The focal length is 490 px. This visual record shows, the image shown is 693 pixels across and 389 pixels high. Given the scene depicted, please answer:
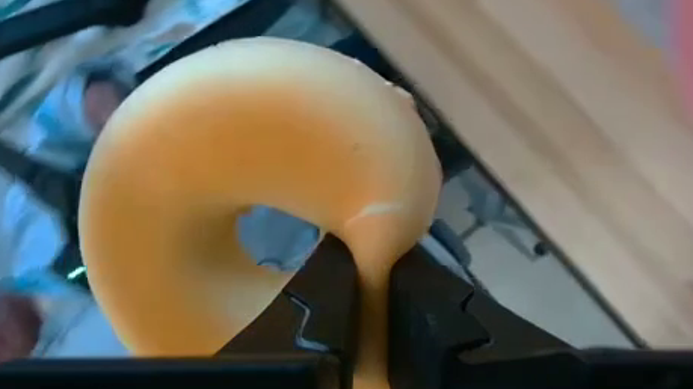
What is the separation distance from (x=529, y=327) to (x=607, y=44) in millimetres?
222

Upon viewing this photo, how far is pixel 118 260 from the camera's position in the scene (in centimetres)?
9.5

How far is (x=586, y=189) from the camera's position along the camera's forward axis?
33.0 cm

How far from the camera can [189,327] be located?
98mm

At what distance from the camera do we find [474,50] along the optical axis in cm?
32.8

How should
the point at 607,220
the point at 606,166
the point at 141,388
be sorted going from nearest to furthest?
the point at 141,388 < the point at 606,166 < the point at 607,220

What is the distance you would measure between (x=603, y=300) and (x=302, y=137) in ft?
1.306

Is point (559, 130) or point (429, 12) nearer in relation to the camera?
point (559, 130)

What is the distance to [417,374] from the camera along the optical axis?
74 millimetres

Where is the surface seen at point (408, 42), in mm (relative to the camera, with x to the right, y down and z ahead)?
(49, -122, 390)

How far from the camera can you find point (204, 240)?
0.098 m

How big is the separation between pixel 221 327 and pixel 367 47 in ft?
1.275

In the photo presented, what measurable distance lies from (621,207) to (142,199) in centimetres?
30.6

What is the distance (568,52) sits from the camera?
26.3 cm

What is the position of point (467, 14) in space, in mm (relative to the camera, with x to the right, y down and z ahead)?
(77, -115, 309)

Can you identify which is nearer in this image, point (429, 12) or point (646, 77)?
point (646, 77)

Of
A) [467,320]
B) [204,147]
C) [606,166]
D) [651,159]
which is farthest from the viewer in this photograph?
[606,166]

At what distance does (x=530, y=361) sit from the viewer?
45mm

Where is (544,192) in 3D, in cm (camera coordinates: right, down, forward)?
(14.8, -0.2, 37.3)

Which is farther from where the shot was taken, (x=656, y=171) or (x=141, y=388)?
(x=656, y=171)

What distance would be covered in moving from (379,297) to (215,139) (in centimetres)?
4.1

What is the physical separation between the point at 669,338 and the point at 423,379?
37.5 centimetres

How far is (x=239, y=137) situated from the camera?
0.087 meters
